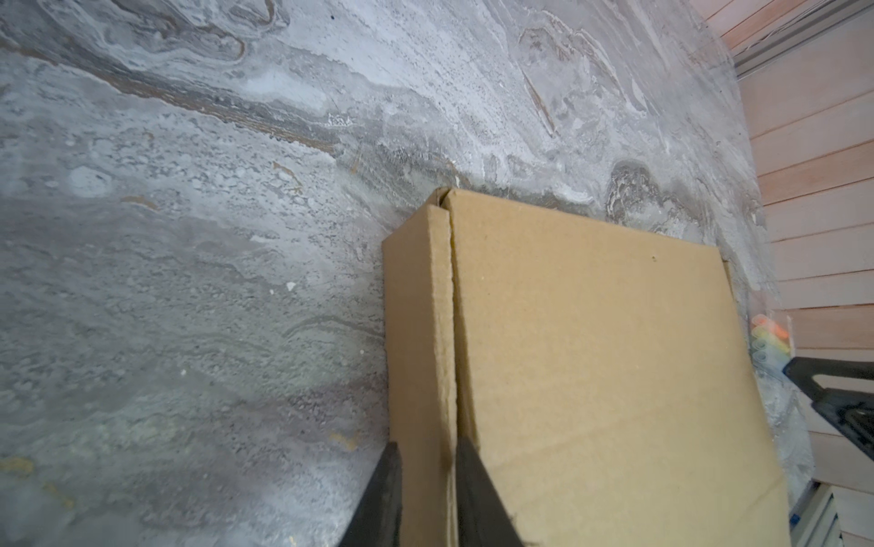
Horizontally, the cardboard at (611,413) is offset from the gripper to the right.
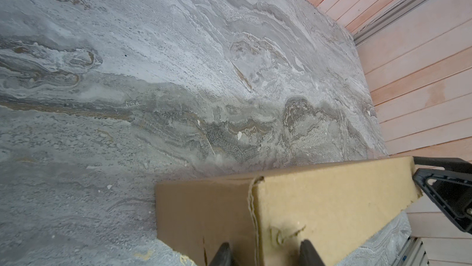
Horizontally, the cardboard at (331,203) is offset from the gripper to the right.
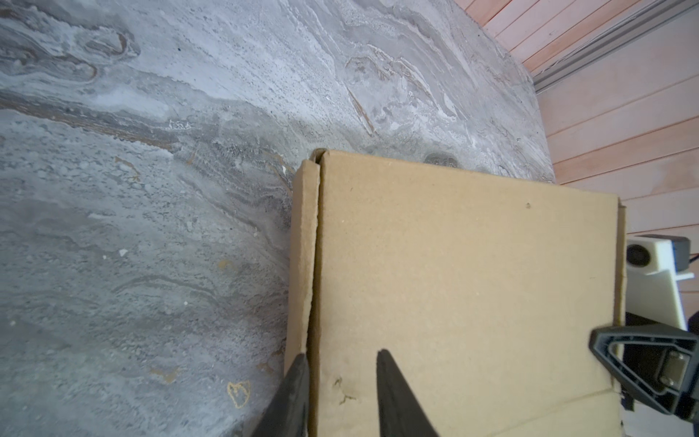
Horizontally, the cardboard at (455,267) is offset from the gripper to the right.
